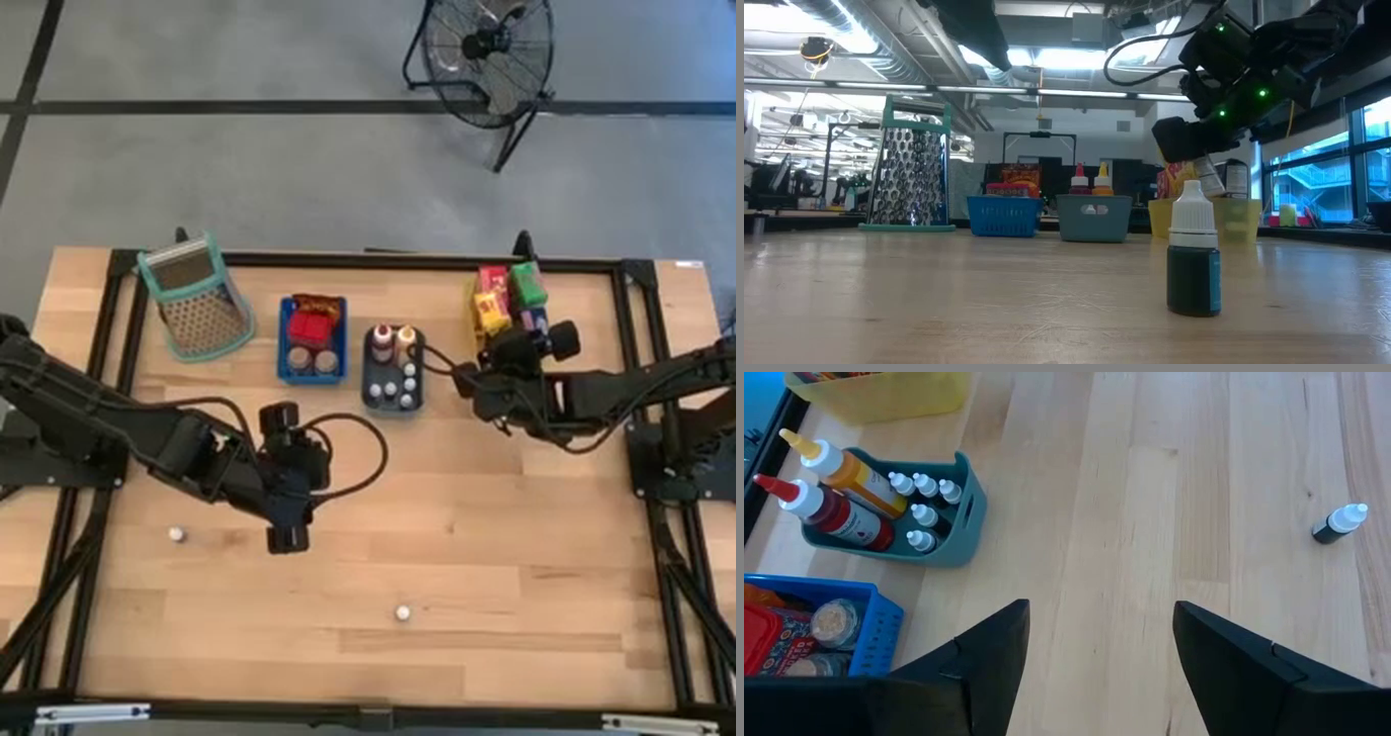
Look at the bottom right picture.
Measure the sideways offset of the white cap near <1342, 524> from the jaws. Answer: right 189 millimeters
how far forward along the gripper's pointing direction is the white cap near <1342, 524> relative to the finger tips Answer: approximately 136 millimeters
